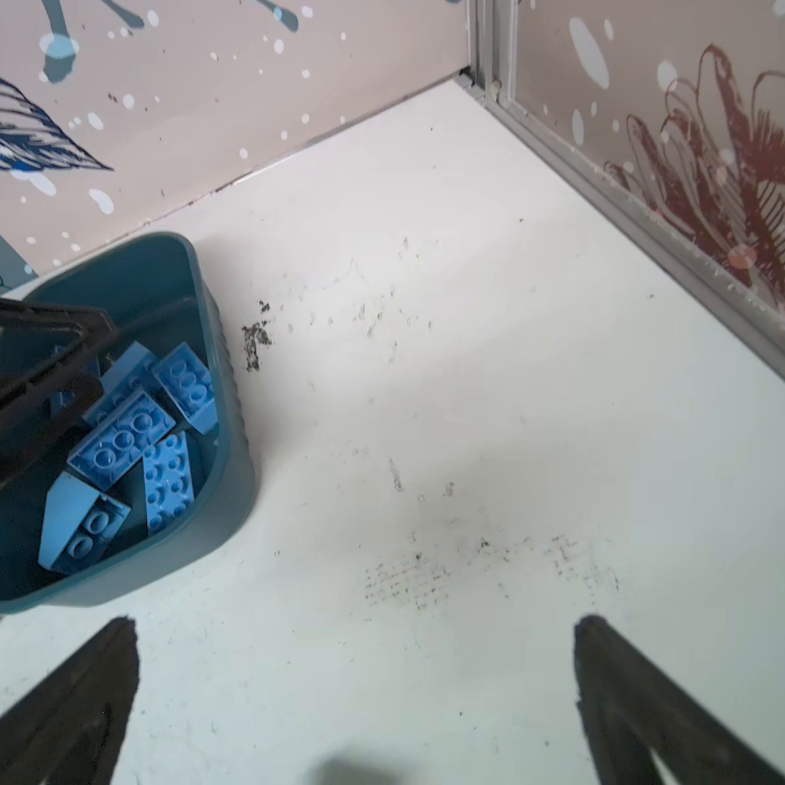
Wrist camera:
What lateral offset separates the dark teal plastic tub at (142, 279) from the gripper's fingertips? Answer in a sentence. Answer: The side offset from the fingertips to the dark teal plastic tub at (142, 279) works out to 17.5 centimeters left.
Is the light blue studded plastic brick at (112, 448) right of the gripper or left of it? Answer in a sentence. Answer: The light blue studded plastic brick at (112, 448) is positioned to the gripper's left.
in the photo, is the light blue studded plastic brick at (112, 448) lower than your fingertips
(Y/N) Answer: N.
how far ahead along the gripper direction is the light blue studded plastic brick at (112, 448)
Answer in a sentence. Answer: The approach-axis offset between the TCP and the light blue studded plastic brick at (112, 448) is 19.6 centimeters.
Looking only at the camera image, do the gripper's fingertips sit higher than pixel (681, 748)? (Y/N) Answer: Y.
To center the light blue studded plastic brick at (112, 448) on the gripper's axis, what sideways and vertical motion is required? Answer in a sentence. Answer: In the tool frame, pointing the fingers straight at the light blue studded plastic brick at (112, 448) calls for a shift of 16.8 centimeters left and 8.8 centimeters down.
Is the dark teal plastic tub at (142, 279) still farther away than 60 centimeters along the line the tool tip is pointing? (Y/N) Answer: N.
